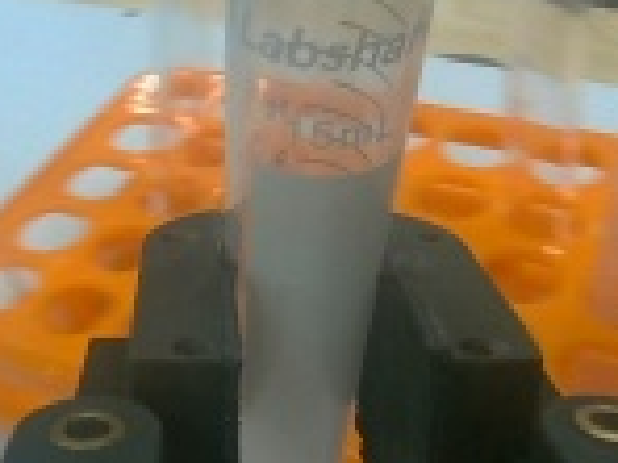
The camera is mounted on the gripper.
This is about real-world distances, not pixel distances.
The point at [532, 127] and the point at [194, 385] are 19 cm apart.
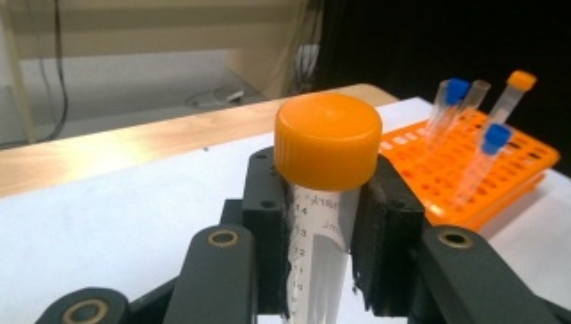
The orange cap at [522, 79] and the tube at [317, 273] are 38 cm apart.
